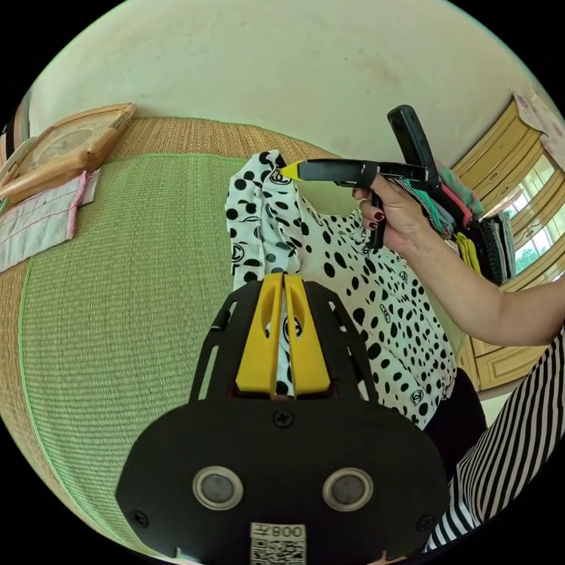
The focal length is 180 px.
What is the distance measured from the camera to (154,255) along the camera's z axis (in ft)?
0.727

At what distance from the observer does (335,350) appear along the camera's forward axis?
7.4 centimetres

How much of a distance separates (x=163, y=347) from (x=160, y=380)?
0.040 m

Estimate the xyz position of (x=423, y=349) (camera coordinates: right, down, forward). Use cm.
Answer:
(35.8, 17.1, 35.9)

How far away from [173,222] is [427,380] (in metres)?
0.629

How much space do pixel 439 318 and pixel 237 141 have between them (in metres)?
0.878

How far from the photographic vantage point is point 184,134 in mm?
367

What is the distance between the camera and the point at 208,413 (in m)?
0.047

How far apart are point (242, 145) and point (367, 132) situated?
2.092 feet

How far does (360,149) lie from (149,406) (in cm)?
114.7

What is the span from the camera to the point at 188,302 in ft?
0.716

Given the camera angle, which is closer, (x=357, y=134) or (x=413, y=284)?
(x=413, y=284)

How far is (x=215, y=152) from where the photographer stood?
38.1 cm

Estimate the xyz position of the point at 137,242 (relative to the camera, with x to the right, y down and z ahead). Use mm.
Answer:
(-217, -59, 216)

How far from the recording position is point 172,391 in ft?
0.532

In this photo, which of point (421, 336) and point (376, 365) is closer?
point (376, 365)

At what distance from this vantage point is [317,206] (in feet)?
1.420

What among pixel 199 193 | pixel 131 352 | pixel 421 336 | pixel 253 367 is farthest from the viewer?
pixel 421 336

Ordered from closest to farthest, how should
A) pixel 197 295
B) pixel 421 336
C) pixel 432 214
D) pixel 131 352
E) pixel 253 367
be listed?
pixel 253 367 < pixel 131 352 < pixel 197 295 < pixel 421 336 < pixel 432 214

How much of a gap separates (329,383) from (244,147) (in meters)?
0.591

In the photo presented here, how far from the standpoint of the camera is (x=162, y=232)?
241mm

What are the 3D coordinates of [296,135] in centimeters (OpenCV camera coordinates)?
(5.6, -61.0, 60.7)

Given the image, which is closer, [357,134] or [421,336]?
[421,336]
